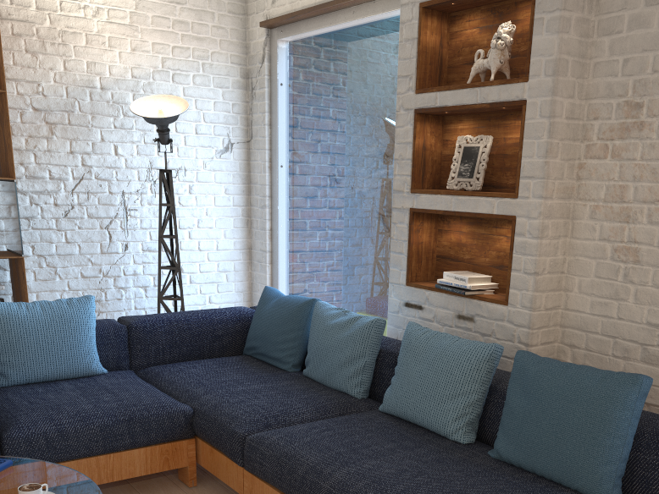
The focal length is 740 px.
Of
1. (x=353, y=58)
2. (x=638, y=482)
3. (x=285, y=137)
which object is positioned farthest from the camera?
(x=285, y=137)

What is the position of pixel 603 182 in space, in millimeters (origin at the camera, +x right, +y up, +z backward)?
(1069, 249, -2953)

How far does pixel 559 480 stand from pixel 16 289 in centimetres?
332

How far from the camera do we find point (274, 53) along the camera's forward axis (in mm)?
5083

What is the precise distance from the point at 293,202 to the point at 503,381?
100 inches

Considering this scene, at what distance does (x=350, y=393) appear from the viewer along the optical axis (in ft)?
11.0

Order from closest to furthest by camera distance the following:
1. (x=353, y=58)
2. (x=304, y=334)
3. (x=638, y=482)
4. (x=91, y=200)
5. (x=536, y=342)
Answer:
(x=638, y=482)
(x=536, y=342)
(x=304, y=334)
(x=353, y=58)
(x=91, y=200)

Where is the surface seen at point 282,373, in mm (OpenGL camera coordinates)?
(-244, -642, -3770)

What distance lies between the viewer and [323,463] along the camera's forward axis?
2.53 metres

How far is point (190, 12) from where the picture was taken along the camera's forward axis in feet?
16.6

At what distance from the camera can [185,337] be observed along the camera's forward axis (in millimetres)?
4056

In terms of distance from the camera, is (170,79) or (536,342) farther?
(170,79)

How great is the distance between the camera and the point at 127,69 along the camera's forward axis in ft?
16.0

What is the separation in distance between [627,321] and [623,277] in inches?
6.6

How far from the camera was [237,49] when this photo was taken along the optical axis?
17.3 ft

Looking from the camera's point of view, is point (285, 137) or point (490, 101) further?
point (285, 137)

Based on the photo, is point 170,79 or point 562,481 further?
point 170,79

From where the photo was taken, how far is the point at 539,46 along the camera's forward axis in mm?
3013

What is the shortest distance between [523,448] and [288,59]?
333 centimetres

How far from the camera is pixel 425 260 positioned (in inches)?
147

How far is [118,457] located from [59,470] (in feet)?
2.18

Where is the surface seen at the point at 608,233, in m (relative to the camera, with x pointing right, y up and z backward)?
(1.09, 0.06, -2.92)

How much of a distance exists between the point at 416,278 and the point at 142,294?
2.10 meters
